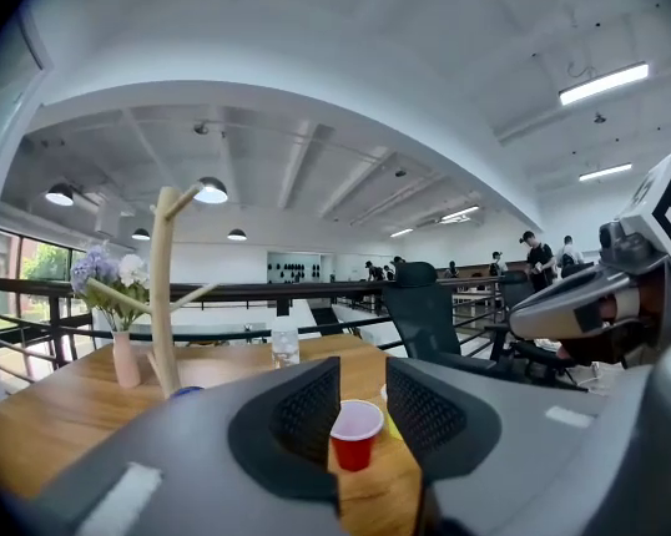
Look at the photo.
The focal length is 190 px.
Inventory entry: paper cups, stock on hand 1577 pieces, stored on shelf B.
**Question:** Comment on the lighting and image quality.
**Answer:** Brightly lit, with wide-angle distortion and slightly soft detail

**Question:** Is point (267, 160) at a shallower depth than point (404, 142)? Format: JSON
**Answer:** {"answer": false}

**Question:** The red cup @ (356, 435) from point (472, 132), distance, in meters? Format: JSON
**Answer:** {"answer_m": 3.137}

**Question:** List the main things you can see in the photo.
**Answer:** Table, cups, flower vase, wooden stand, glass, office chair, railing, people, lamps, gripper

**Question:** what depth is the red cup @ (356, 435) at
[meters] Format: JSON
**Answer:** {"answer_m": 0.172}

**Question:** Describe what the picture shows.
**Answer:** A gripper's two dark jaws reach toward a small cup on a wooden table, with a vase of flowers, a branched wooden stand and a railing in a large white room where people stand in the background.

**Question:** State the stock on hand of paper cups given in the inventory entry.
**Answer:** 1577 pieces

